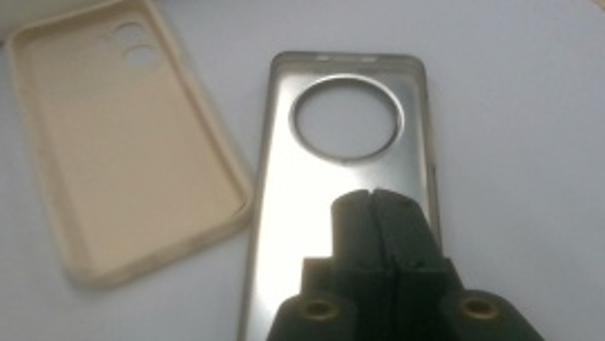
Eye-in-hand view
Q: Give me the range from the camera to the tan case @ (123, 132).
A: 4.7 inches
B: 9.6 inches
A: B
Q: Of the point at (97, 270) and the grey case @ (347, 154), which one is farther from the camera?
A: the grey case @ (347, 154)
B: the point at (97, 270)
A: A
Q: From this vantage point, how far off is the point at (266, 76)?
A: 5.1 inches
B: 21.3 inches
C: 43.3 inches
D: 10.4 inches
A: D
